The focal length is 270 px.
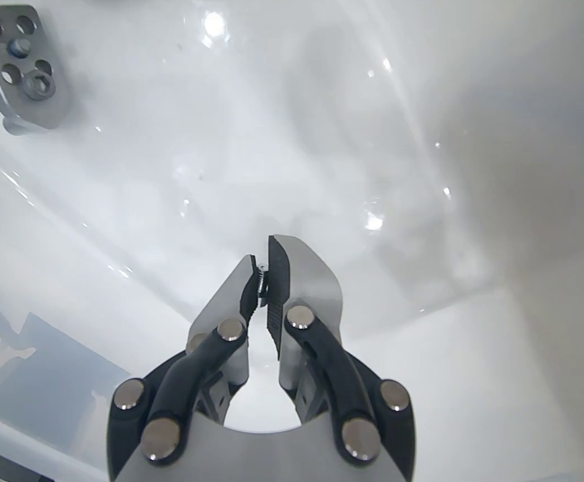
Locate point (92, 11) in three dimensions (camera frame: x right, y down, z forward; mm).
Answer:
(-78, -89, 91)

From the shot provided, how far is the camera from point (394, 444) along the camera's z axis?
0.200ft

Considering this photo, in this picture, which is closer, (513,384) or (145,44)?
(145,44)

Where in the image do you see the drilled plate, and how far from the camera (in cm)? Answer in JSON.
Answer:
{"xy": [15, 69], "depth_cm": 8.3}

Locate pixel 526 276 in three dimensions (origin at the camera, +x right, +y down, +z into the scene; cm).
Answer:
(13.2, 2.0, 15.2)

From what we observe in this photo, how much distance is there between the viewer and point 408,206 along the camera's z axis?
137mm

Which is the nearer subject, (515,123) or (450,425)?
(515,123)

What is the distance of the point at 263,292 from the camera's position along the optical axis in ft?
0.382

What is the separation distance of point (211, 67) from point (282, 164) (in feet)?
0.163

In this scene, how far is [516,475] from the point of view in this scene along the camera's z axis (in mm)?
310

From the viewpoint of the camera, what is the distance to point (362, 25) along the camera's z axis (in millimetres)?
94

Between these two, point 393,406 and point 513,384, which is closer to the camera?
point 393,406

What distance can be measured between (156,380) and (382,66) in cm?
13.1

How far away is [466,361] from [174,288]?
21.9 centimetres

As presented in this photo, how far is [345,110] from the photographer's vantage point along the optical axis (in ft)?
0.366

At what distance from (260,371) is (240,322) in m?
0.161

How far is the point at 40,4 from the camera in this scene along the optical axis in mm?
89

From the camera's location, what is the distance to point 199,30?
96 mm
